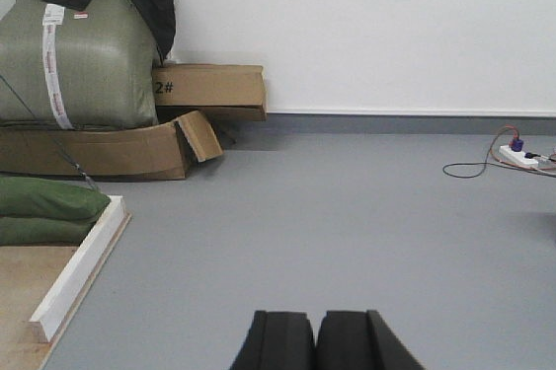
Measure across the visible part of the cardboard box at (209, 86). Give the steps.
Physical span ~ 25.6 cm
Edge pixels: (209, 64), (209, 117)
Span in the image = 117 - 64 = 53 px
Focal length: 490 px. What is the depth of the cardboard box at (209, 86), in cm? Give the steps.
Depth = focal length * physical span / span in the image = 490 * 25.6 / 53 = 236.7 cm
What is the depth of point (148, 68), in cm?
204.9
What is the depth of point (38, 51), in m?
1.866
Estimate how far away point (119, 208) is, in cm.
178.5
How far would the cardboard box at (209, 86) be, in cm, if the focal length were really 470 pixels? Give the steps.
Depth = focal length * physical span / span in the image = 470 * 25.6 / 53 = 227.0 cm
